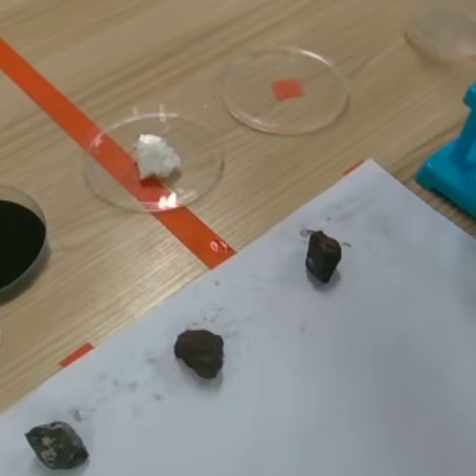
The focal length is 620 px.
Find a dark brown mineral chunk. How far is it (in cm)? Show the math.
Location: (196, 348)
Opposite edges: (175, 342), (222, 361)
Size in the image = √((222 − 175)² + (361 − 342)²) = 51 px
Actual size ≈ 2.6 cm
Distance = focal length × actual size ÷ size in the image = 620 × 2.6 ÷ 51 = 31.6 cm
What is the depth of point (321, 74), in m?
0.451
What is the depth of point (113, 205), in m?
0.386
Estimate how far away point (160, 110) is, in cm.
43.3
